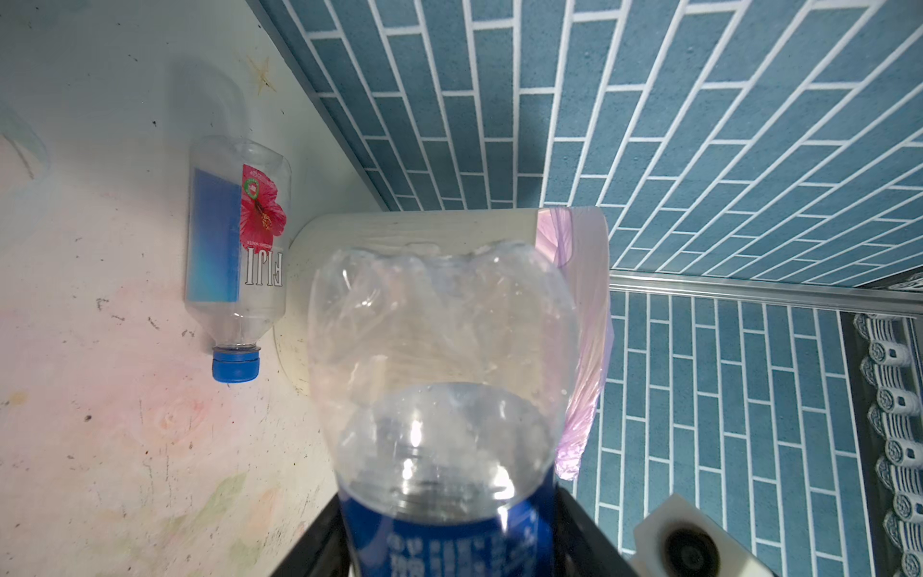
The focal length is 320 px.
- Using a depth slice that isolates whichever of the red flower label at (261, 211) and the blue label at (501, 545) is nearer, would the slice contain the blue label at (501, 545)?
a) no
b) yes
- b
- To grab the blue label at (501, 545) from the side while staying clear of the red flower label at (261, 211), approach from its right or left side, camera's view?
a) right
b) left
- a
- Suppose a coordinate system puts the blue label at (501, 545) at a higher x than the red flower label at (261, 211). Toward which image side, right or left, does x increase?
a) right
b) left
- a
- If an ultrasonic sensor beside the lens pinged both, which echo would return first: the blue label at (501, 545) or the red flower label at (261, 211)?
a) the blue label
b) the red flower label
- a
